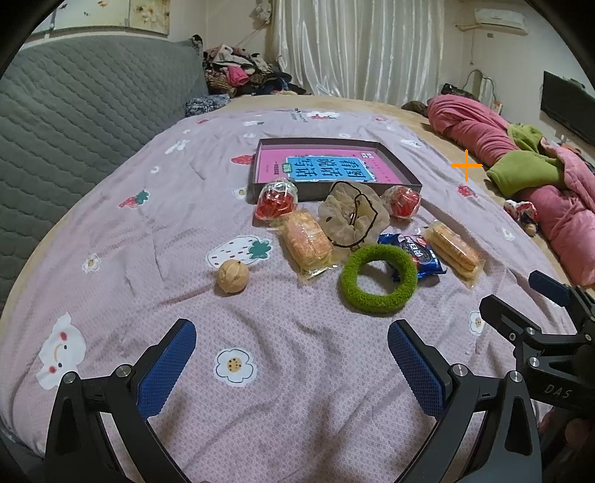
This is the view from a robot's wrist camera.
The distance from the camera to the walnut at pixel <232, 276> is 22 centimeters.
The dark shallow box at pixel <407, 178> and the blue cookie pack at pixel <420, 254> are 25 centimeters apart.
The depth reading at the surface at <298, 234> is 26 centimeters.
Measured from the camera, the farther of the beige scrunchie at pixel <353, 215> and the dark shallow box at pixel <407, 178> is the dark shallow box.
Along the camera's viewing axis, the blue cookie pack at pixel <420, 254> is 23 centimeters out.
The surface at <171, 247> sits 27 centimeters from the camera.
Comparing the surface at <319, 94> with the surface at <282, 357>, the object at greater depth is the surface at <319, 94>.
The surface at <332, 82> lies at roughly 202 centimeters from the camera.
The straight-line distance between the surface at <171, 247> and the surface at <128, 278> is 7 centimeters.
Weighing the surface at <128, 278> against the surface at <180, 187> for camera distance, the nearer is the surface at <128, 278>.
